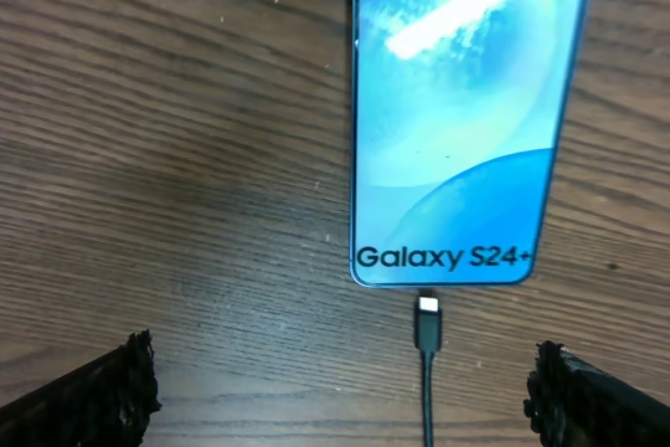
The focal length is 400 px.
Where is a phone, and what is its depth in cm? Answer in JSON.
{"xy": [465, 61], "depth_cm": 13.6}
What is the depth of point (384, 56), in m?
0.135
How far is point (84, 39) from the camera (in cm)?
13.5
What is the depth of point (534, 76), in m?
0.138
